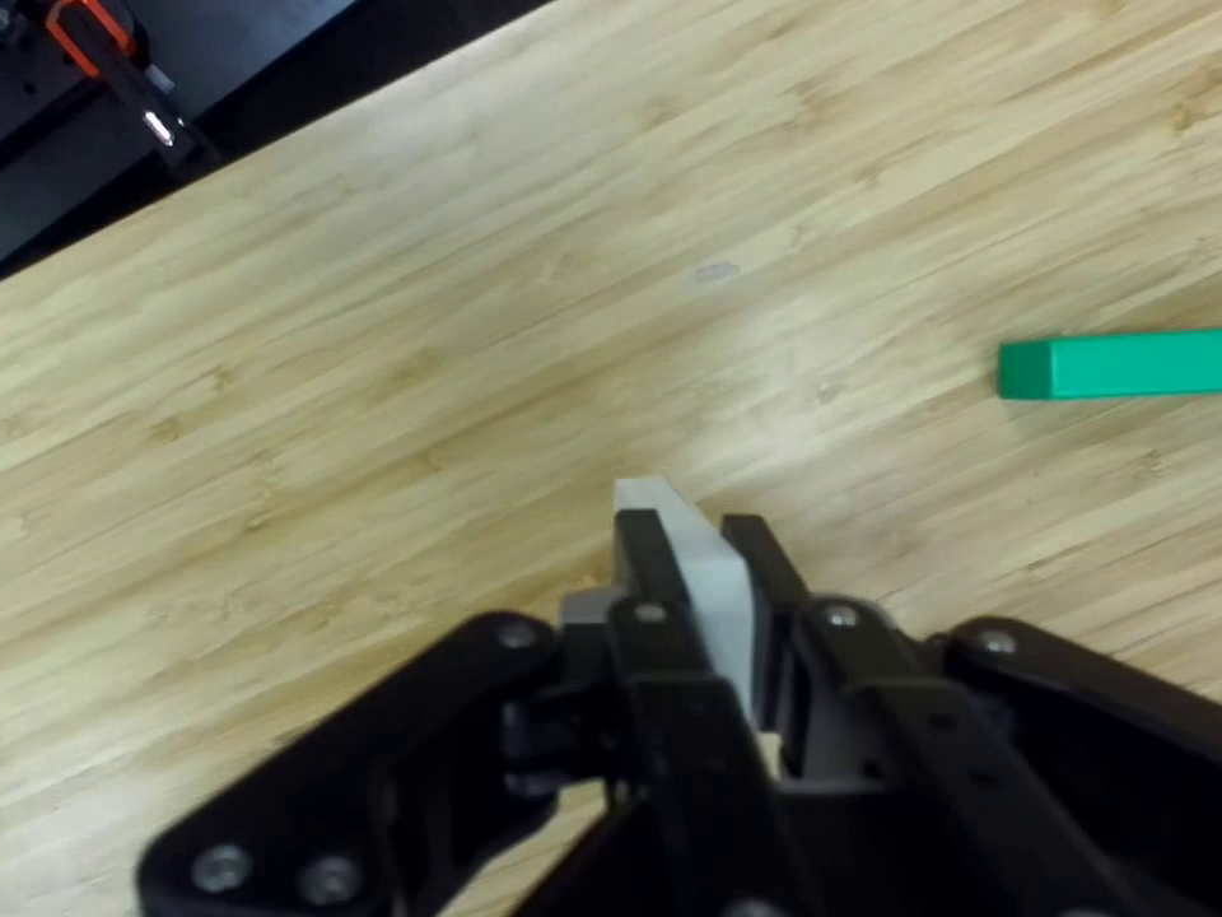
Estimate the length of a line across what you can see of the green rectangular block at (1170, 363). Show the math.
Real size ≈ 1.5 cm
Edge pixels: (1168, 332), (1172, 395)
Size in pixels = √((1172 - 1168)² + (395 - 332)²) = 63 px
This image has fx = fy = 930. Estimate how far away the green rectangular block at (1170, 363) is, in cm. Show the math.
Distance from the camera = focal length × real size / size in pixels = 930 × 1.5 / 63 = 22.1 cm
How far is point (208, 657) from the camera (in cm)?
27.7
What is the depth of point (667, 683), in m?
0.104
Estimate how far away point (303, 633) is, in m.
0.274
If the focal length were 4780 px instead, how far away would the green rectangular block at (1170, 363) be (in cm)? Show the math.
Distance from the camera = focal length × real size / size in pixels = 4780 × 1.5 / 63 = 113.8 cm
